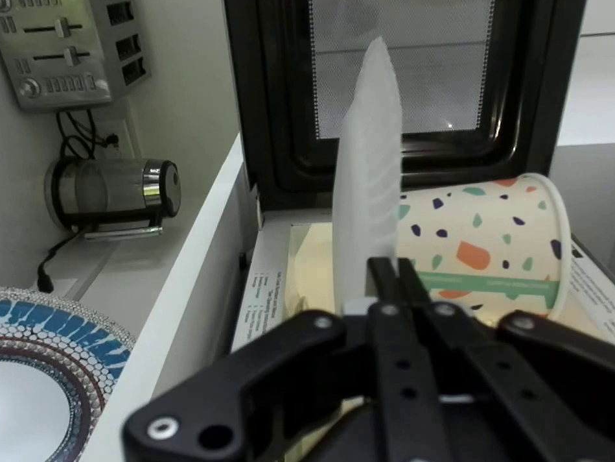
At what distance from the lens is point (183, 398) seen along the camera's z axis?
0.09 metres

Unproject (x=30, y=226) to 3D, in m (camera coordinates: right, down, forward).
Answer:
(-0.545, -0.008, 0.927)

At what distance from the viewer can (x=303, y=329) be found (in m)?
0.12

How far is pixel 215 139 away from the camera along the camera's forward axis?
121.8cm

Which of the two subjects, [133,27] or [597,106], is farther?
[133,27]

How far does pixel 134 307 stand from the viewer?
0.89 meters

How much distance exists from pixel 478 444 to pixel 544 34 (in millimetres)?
356

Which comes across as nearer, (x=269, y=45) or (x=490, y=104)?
(x=269, y=45)

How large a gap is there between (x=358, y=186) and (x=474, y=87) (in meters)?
0.26

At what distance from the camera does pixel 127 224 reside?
100.3 cm

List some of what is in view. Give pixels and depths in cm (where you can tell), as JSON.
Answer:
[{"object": "cup", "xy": [481, 239]}, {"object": "white plate", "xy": [368, 174], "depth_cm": 18.1}]

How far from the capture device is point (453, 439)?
8.4 cm

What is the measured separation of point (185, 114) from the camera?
1.19 metres

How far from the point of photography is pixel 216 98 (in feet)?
3.83

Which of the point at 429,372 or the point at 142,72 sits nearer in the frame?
the point at 429,372

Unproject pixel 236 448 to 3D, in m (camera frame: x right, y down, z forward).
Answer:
(-0.013, 0.040, 0.087)

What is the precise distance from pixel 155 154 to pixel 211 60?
29.0 cm

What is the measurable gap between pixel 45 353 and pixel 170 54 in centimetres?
75.3
